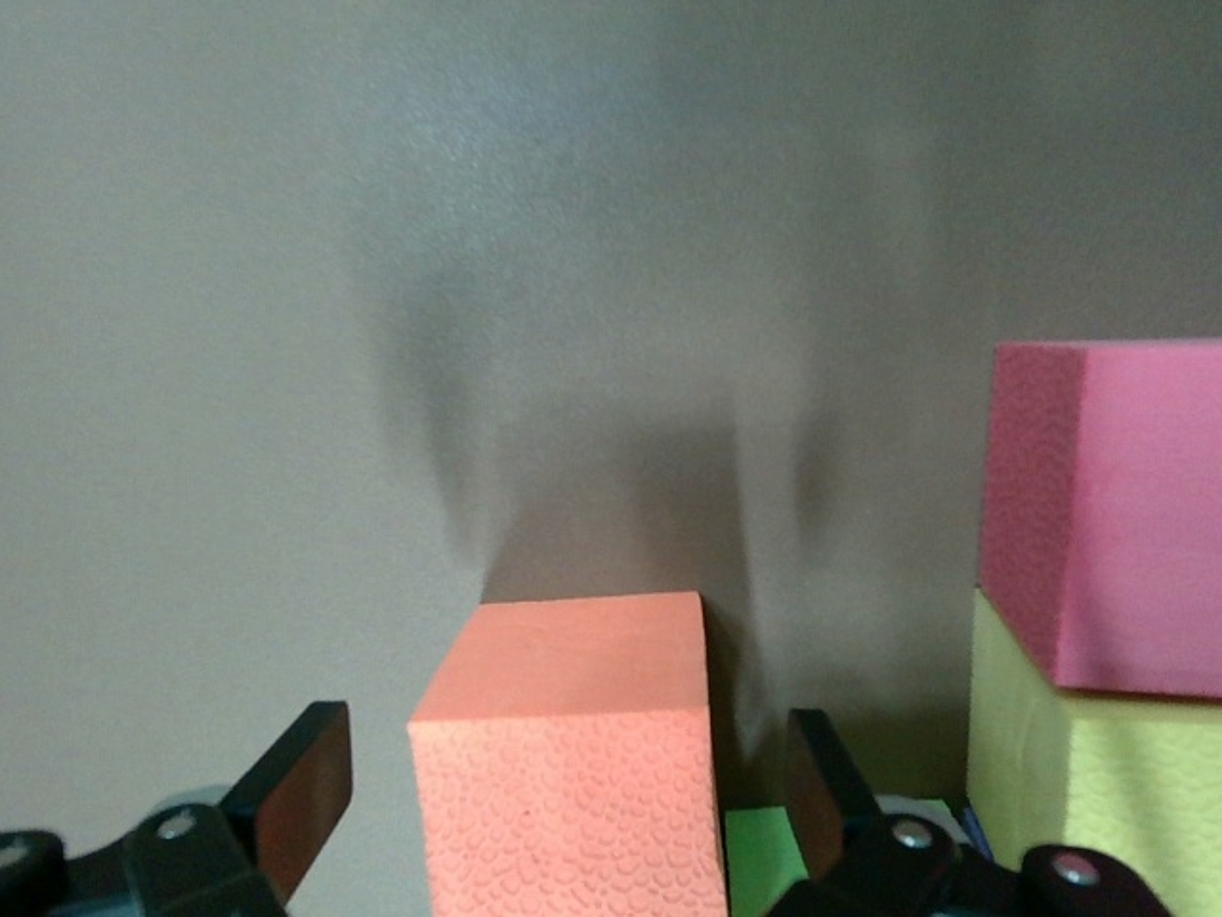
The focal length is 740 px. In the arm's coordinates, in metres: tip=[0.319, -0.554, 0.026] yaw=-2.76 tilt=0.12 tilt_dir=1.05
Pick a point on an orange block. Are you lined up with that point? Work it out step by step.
Orange block: pixel (573, 755)
Spot straight below the gripper: (570, 746)
Offset right in the image ≈ 0.005 m
Offset up in the image ≈ 0.012 m
Image right, in the arm's axes = (cos(yaw), sin(yaw)) = (cos(-2.76), sin(-2.76)) = (-0.928, -0.372)
Image up, in the arm's axes = (-sin(yaw), cos(yaw)) = (0.372, -0.928)
Move = offset right · image right + offset up · image up = 0.005 · (-0.928, -0.372) + 0.012 · (0.372, -0.928) = (0.000, -0.013) m
New position = tip + move = (0.319, -0.554) + (0.000, -0.013) = (0.319, -0.567) m
Length of the move = √(0.000² + (-0.013)²) = 0.013 m
Lined up (within 0.02 m)? 0.013 < 0.02, so yes
